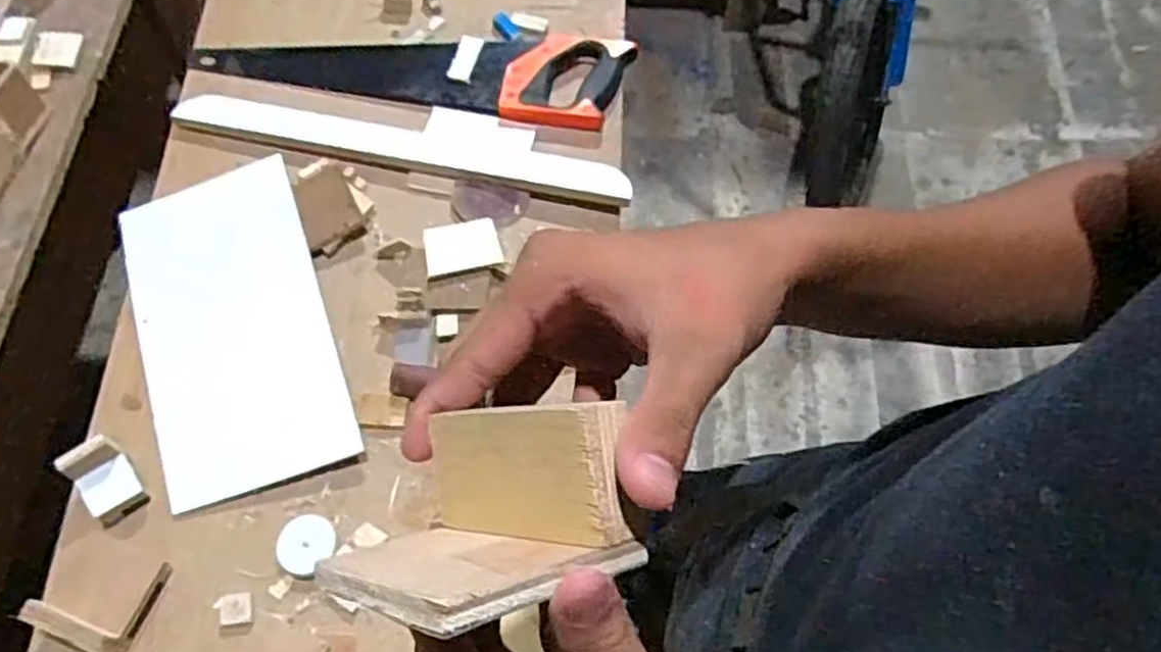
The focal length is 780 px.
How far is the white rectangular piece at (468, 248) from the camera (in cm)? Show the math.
Opposite edges: (424, 255), (500, 242)
Physical span ≈ 8.1 cm
Apparent span = sqrt((500 - 424)^2 + (255 - 242)^2) = 77 px
Distance = focal length * physical span / apparent span = 780 * 8.1 / 77 = 82.1 cm
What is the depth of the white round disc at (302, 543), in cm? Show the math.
Opposite edges: (306, 514), (306, 580)
Physical span ≈ 6.0 cm
Apparent span = 580 - 514 = 66 px
Distance = focal length * physical span / apparent span = 780 * 6.0 / 66 = 70.9 cm
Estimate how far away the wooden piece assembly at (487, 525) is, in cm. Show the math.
Opposite edges: (319, 564), (644, 564)
Physical span ≈ 10.4 cm
Apparent span = 644 - 319 = 325 px
Distance = focal length * physical span / apparent span = 780 * 10.4 / 325 = 25.0 cm
